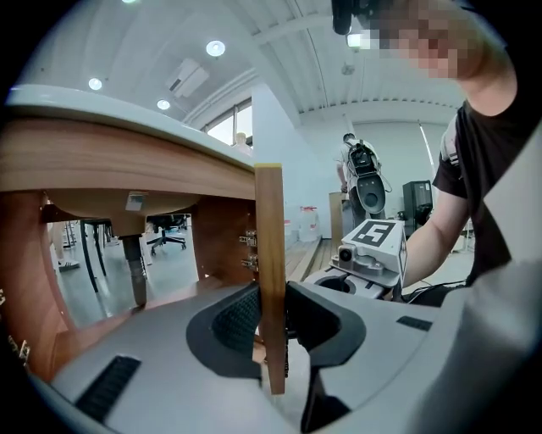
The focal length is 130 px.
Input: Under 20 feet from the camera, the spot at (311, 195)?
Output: Yes
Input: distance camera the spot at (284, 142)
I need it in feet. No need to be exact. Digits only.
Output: 9
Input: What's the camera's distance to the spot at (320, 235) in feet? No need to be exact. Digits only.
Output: 8
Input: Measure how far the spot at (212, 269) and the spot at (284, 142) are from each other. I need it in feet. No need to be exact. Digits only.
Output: 10
